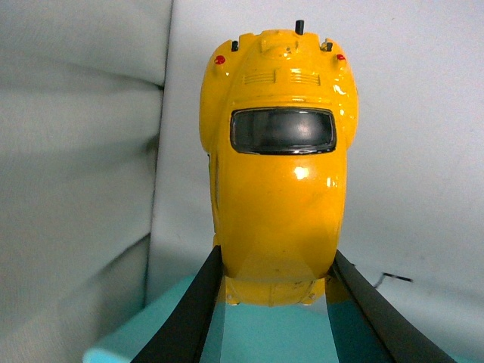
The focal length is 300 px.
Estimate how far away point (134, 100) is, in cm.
19.0
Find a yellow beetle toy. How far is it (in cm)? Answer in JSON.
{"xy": [280, 96], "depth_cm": 7.7}
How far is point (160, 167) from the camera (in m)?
0.239
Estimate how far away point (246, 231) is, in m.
0.081
